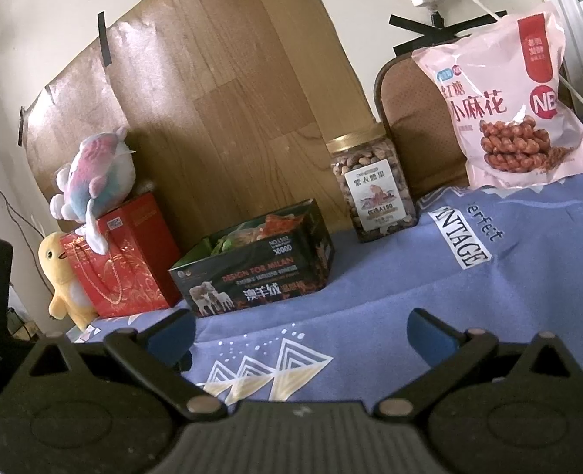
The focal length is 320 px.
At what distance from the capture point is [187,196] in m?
0.581

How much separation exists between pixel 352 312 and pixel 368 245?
0.506ft

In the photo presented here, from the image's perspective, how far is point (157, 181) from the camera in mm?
577

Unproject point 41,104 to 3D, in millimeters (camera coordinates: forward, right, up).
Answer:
(538, -584, 304)

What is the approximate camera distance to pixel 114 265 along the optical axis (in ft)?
1.691

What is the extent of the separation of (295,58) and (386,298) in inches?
14.93

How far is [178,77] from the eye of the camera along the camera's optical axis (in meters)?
0.484

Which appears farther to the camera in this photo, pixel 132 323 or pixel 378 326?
pixel 132 323

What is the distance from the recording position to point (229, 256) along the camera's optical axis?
1.273ft

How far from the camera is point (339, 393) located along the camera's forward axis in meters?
0.223

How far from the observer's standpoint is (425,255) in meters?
0.342

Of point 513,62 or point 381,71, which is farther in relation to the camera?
point 381,71

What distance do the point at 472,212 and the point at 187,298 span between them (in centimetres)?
39.4

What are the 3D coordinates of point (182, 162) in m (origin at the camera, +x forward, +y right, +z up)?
(0.554, -0.197, 0.135)

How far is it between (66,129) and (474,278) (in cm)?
76.7

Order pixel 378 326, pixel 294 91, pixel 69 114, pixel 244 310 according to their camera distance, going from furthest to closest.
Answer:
pixel 69 114
pixel 294 91
pixel 244 310
pixel 378 326

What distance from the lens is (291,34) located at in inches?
17.11

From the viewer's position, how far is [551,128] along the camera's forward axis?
288mm

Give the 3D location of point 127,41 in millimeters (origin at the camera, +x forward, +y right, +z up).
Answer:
(465, -307, 361)

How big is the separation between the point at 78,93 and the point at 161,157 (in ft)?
0.839

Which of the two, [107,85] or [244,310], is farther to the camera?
[107,85]

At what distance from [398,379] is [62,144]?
754mm

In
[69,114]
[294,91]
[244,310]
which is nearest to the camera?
[244,310]
